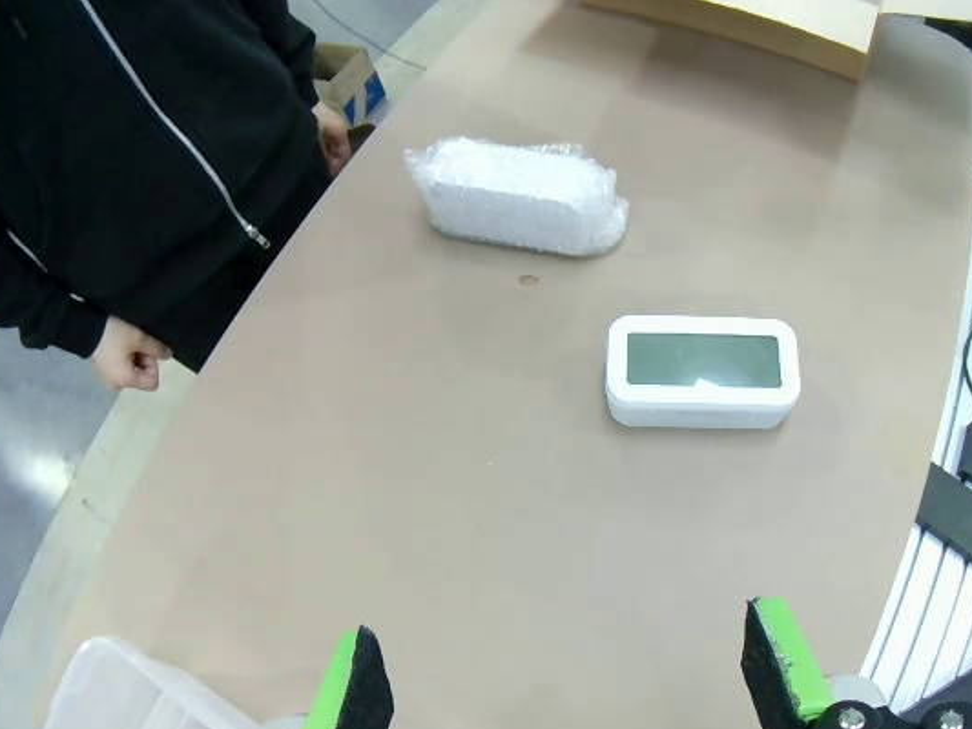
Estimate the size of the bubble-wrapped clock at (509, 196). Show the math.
Real size ≈ 17.2 cm
Edges: (419, 189), (628, 206)
Size in pixels = √((628 - 419)² + (206 - 189)²) = 210 px
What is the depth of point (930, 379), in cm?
46.6
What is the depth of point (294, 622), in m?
0.467
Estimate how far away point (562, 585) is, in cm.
45.4
